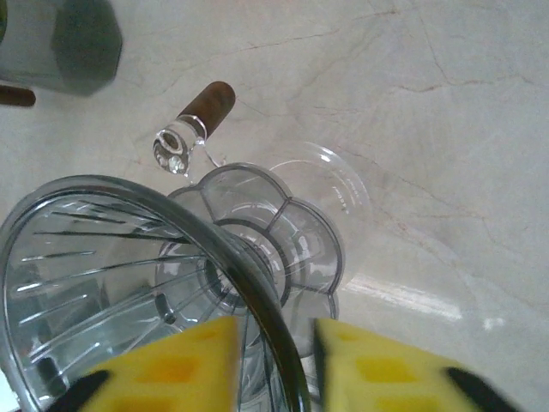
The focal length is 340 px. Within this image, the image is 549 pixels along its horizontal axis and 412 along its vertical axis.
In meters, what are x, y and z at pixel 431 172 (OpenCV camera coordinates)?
(0.106, -0.023, 0.221)

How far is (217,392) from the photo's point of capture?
0.210ft

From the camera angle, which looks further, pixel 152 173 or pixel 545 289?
pixel 152 173

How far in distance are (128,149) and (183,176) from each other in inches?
2.54

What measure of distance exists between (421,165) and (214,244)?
190mm

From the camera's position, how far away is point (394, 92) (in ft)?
0.72

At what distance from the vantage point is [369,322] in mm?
256

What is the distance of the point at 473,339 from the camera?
0.753 feet

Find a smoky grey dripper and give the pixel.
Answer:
[129,275]

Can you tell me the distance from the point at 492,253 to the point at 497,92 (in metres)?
0.10

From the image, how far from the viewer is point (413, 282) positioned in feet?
0.78

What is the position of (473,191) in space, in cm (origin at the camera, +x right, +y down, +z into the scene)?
(13.0, -1.0, 21.3)

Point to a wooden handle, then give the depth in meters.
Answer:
(206,105), 0.195 meters

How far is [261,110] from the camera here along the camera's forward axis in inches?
10.12

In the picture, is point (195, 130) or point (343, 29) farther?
point (343, 29)

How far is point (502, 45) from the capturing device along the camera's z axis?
19.4 cm

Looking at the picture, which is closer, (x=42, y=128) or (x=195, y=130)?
(x=195, y=130)

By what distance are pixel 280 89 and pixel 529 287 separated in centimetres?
21.2

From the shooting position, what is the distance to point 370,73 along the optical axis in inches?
8.79
